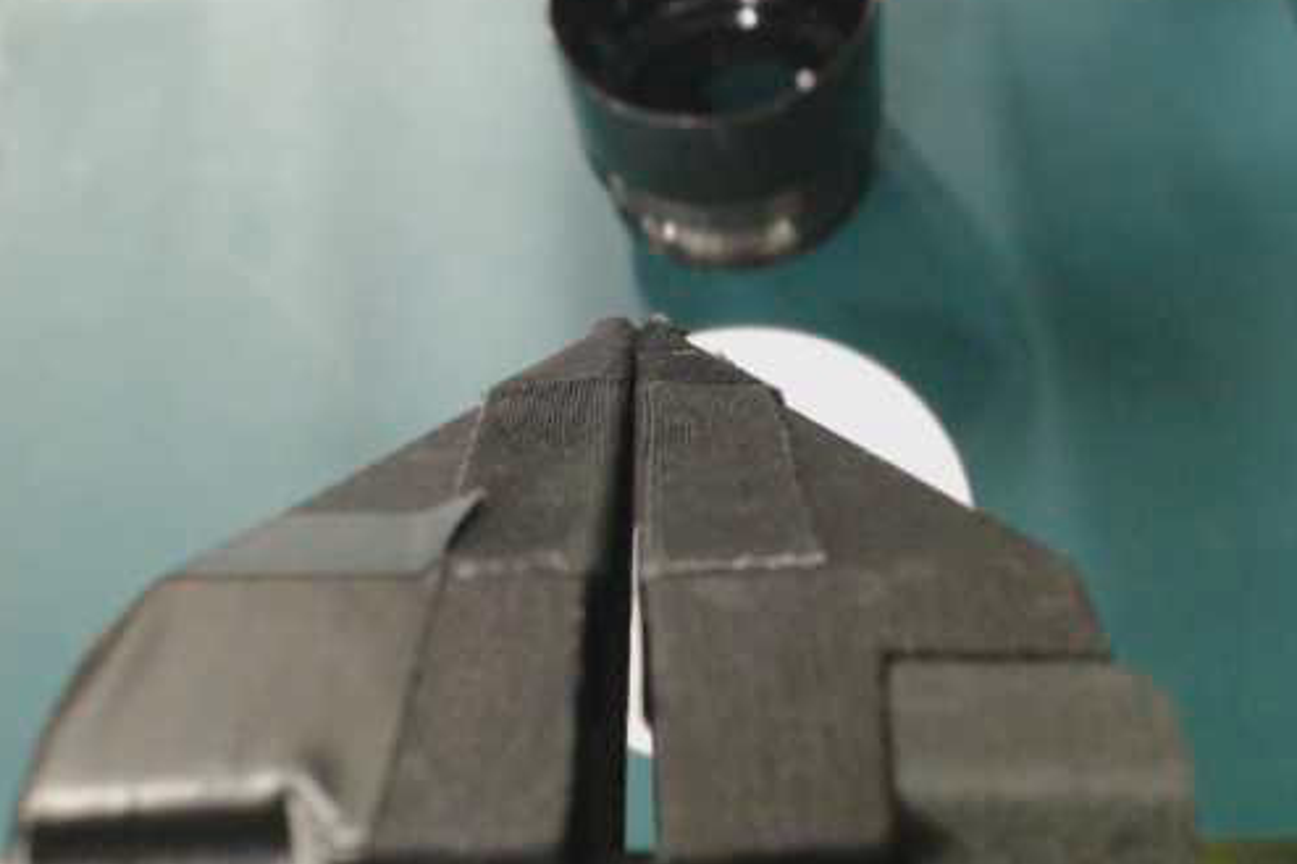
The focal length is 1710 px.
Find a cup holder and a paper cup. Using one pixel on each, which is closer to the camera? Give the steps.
Cup holder: at (718, 61), depth ≈ 41.7 cm
Paper cup: at (888, 416), depth ≈ 30.1 cm
Depths: 30.1 < 41.7
Closer: paper cup
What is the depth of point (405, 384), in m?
0.392
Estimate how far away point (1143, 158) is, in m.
0.394
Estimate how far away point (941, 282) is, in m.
0.386
